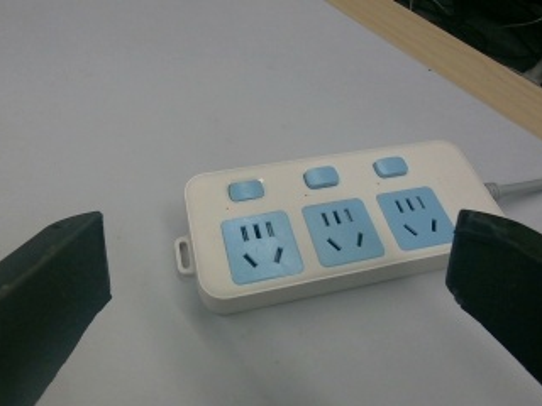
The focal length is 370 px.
How big is the white power strip along its longest side?
Around 6.8 inches.
What's the minimum gripper opening that fits around the white power strip?
Around 2.8 inches.
